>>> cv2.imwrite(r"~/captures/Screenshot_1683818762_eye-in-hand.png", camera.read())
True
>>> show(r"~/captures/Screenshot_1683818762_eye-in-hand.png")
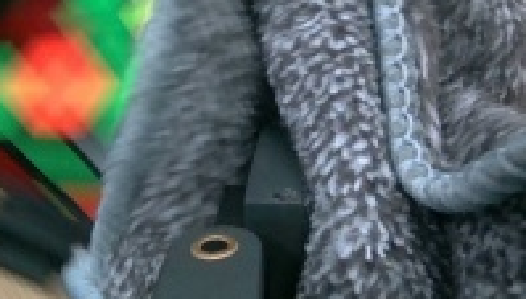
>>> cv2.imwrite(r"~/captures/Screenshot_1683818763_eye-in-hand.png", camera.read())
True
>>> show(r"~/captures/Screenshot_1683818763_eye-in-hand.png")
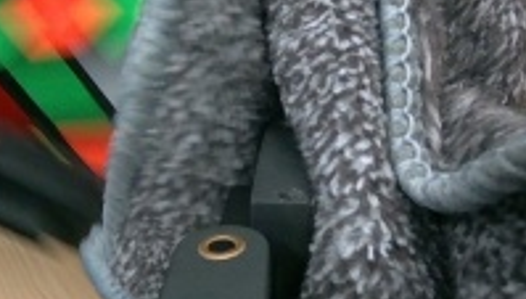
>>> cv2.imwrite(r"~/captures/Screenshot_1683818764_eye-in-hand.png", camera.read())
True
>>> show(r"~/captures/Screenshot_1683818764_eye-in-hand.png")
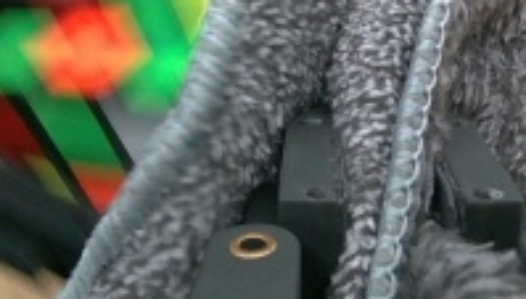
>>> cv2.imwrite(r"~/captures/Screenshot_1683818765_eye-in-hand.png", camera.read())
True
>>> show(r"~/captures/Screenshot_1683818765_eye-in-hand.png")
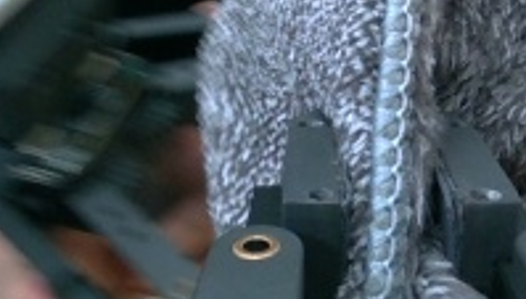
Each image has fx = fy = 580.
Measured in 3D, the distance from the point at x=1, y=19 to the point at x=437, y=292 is eleven centimetres.
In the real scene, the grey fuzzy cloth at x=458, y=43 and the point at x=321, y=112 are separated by three centimetres, point to point.
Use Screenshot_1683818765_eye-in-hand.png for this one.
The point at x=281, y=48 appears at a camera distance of eleven centimetres.
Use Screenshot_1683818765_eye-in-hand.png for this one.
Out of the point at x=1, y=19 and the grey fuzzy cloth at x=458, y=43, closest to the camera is the grey fuzzy cloth at x=458, y=43.
